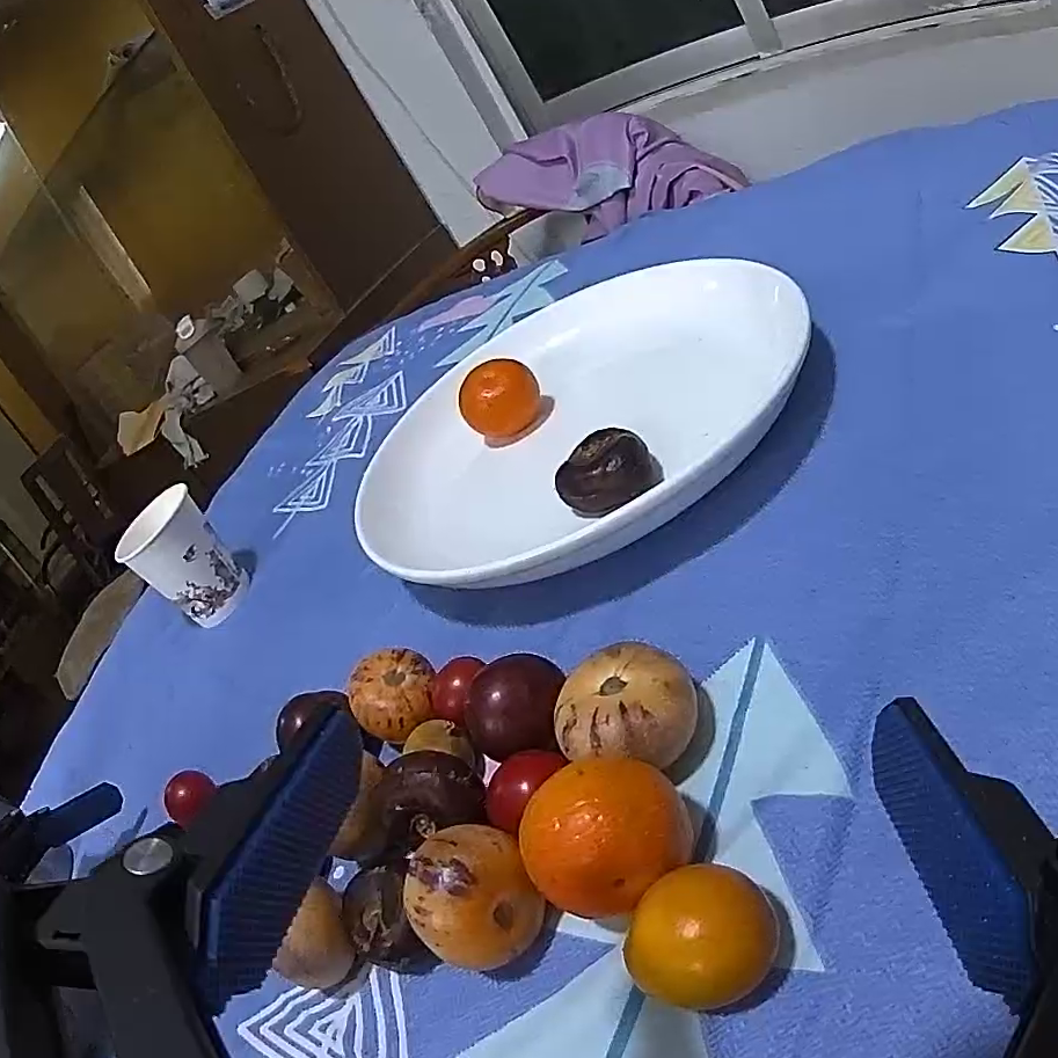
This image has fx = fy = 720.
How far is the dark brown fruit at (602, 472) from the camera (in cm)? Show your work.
Real size ~ 4.3 cm
Edge pixels: (561, 499), (645, 445)
Size in the image = sqrt((645 - 561)**2 + (499 - 445)**2) = 100 px
Distance from the camera = focal length * real size / size in the image = 720 * 4.3 / 100 = 31.0 cm
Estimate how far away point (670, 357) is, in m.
0.396
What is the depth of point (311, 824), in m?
0.087
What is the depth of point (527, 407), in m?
0.400
